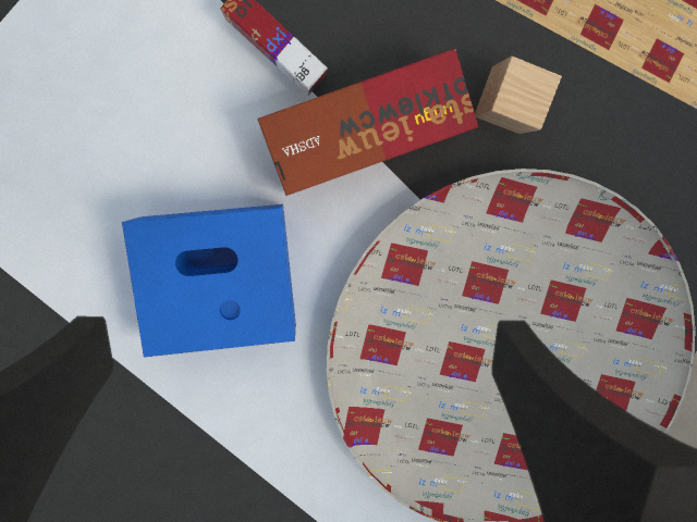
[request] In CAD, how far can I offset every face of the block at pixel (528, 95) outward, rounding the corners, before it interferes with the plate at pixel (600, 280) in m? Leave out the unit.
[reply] 0.021
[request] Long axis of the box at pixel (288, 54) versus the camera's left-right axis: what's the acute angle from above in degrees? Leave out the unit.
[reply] 42
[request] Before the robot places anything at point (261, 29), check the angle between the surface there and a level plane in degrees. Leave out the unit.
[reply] 0
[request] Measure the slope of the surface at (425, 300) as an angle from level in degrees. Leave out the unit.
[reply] 0
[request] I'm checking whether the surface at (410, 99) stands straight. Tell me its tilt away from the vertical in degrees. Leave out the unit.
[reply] 90
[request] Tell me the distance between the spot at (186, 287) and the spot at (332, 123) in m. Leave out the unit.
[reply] 0.118
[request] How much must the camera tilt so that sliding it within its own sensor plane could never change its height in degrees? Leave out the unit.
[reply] 11
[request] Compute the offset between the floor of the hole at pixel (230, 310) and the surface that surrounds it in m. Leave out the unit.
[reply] 0.004
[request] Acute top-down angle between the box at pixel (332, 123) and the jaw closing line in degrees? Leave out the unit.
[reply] 20
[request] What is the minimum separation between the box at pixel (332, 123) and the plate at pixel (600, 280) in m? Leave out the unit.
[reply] 0.026
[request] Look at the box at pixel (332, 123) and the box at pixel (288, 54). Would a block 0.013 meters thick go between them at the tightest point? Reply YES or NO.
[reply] NO
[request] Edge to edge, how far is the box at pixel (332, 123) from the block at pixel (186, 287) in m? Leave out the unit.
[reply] 0.007
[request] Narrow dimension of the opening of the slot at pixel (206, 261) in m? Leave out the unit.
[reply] 0.014
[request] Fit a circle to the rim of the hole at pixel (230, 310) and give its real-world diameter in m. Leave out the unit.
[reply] 0.011
